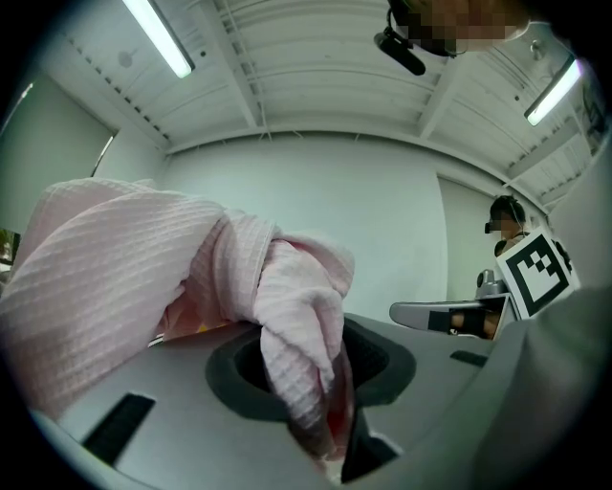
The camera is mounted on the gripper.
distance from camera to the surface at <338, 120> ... 1.28 m
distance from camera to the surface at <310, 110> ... 1.27 m
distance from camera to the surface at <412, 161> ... 1.28 m
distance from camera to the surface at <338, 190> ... 1.28 m
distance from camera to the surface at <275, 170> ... 1.41 m
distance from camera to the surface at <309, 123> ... 1.30 m
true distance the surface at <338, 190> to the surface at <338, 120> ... 0.86 m
